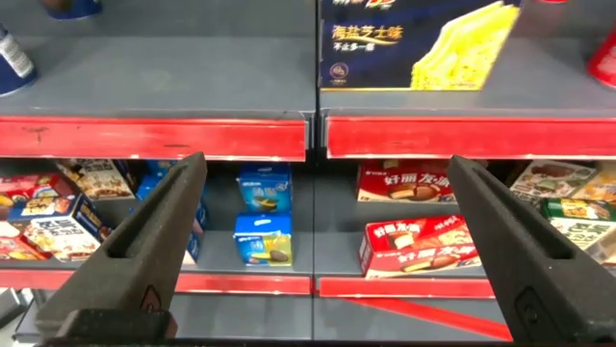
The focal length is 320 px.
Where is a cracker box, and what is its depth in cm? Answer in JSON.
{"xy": [402, 44], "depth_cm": 25.3}
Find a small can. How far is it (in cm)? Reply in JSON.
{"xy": [17, 71], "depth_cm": 29.2}
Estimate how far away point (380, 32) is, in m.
0.245
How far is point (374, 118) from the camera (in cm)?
26.8
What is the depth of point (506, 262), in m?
0.089
